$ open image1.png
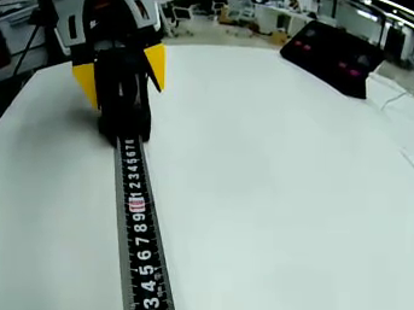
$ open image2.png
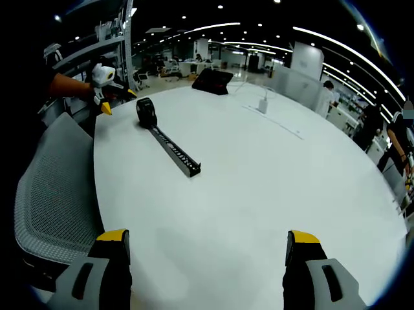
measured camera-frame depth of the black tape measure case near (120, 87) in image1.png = 22.3cm
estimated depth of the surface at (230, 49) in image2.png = 411.9cm
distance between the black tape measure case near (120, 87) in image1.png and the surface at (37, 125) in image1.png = 14.7cm
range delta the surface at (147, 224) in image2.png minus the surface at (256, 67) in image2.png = -430.4cm
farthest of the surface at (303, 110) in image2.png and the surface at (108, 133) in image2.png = the surface at (303, 110) in image2.png
